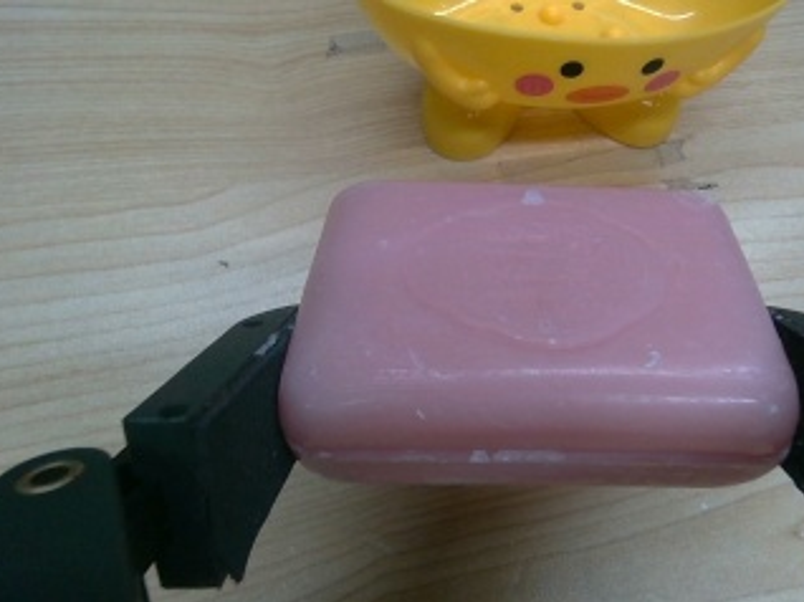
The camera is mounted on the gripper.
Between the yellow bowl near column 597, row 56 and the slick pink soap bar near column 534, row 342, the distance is 0.086 metres.
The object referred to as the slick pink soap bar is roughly 0.070 metres long.
